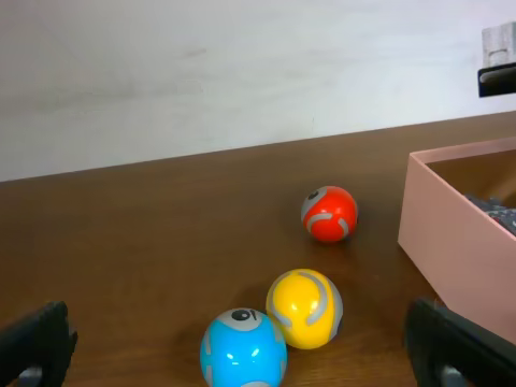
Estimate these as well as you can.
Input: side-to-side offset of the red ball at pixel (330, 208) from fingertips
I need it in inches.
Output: 3.5 in to the right.
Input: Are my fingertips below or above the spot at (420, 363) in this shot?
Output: Above.
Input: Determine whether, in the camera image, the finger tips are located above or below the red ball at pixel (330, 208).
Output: Below.
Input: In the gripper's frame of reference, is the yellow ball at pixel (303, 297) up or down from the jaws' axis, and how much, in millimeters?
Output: 103 mm down.
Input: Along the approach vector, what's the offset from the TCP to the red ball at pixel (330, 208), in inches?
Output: 9.3 in.
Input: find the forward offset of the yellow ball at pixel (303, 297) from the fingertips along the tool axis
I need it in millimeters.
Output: 120 mm.
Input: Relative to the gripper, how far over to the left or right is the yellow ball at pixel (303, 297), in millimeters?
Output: 44 mm to the right.
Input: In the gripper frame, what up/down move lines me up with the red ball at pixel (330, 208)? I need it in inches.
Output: 3.7 in down.
